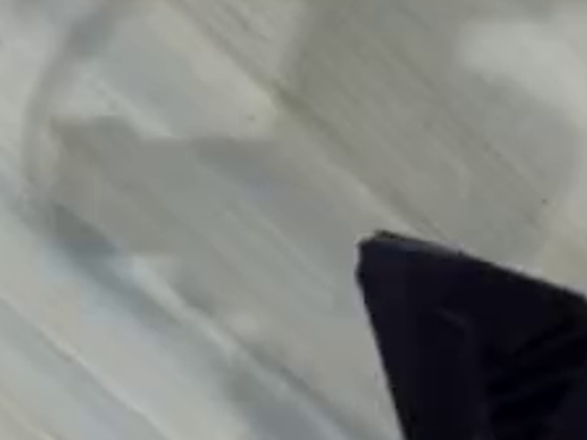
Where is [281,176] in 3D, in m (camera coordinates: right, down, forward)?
(-0.006, -0.018, 0.400)

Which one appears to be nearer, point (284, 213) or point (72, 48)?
point (72, 48)

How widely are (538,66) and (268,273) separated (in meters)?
0.135

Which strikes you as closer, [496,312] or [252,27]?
[496,312]

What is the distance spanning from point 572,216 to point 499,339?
28.7 centimetres

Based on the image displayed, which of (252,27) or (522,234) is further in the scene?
(522,234)

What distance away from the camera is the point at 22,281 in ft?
1.336

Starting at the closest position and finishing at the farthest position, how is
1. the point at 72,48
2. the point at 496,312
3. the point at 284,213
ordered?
the point at 496,312 < the point at 72,48 < the point at 284,213

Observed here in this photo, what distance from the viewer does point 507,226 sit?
41.3 centimetres

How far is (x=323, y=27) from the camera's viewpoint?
0.383m

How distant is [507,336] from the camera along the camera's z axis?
140mm

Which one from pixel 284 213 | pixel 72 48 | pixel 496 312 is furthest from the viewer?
pixel 284 213

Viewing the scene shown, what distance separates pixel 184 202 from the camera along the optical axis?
1.317 ft

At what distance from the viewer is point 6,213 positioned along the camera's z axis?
0.398 metres

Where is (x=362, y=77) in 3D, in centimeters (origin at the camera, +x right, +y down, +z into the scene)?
(2.7, -5.7, 39.1)

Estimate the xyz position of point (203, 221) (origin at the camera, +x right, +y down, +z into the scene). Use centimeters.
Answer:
(-3.8, 0.1, 40.4)

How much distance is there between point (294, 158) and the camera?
399mm

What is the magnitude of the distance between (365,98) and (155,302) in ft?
0.406

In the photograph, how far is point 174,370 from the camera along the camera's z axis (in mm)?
424

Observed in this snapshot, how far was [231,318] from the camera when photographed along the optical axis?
0.418 metres

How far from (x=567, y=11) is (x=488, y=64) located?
0.112ft

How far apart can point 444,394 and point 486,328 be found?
11 millimetres

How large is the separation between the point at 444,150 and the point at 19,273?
18.6 cm
